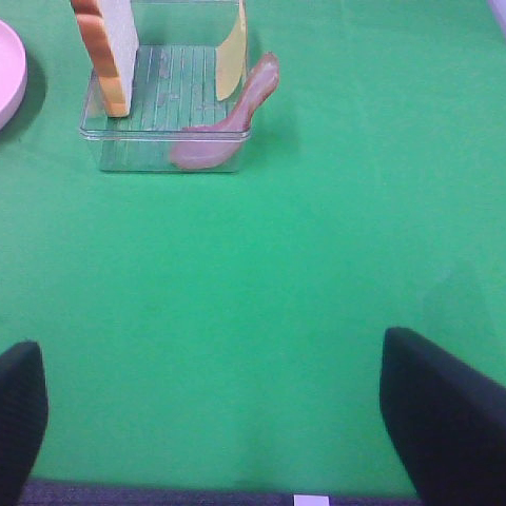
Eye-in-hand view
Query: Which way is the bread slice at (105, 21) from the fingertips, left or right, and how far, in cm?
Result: left: 7
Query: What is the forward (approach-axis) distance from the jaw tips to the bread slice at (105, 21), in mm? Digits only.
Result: 332
